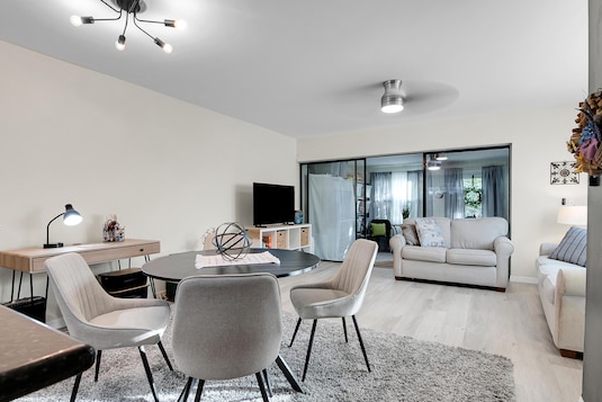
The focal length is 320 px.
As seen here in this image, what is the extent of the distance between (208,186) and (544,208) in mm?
4591

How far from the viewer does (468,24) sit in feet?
8.02

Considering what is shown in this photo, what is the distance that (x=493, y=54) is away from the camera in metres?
2.93

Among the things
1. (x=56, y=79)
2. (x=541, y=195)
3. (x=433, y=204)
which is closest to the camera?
(x=56, y=79)

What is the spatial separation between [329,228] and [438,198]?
205cm

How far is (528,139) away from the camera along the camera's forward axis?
15.0ft

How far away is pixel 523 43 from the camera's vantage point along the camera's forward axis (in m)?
2.73

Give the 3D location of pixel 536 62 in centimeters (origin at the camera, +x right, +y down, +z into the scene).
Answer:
(216, -127, 309)

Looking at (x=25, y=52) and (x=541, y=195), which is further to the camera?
(x=541, y=195)

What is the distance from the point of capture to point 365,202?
20.7 feet

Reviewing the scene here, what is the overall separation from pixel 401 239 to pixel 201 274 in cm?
360

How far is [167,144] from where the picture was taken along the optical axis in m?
3.90

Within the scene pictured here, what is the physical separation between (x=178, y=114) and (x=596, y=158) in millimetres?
3948

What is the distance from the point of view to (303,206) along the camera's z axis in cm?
658

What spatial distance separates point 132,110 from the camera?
355 centimetres

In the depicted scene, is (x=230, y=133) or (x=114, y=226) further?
(x=230, y=133)

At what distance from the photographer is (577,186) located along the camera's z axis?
4311 mm

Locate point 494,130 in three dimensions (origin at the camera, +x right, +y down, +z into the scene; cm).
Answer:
(279, -101, 478)

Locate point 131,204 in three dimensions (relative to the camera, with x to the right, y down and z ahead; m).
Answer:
(-1.86, 0.04, 3.49)

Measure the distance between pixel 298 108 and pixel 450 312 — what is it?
310 centimetres

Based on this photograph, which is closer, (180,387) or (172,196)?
(180,387)

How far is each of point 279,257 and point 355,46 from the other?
1.87 metres

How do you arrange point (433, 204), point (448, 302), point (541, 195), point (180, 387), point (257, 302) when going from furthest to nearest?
point (433, 204) > point (541, 195) > point (448, 302) > point (180, 387) > point (257, 302)
